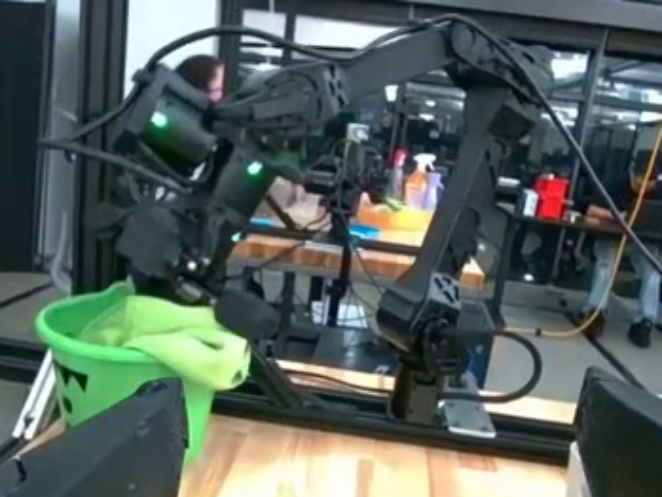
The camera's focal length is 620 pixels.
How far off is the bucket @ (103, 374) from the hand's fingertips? 40.5 cm
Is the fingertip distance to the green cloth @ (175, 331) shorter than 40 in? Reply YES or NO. YES
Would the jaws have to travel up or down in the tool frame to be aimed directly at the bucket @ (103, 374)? down
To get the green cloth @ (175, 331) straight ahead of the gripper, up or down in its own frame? down
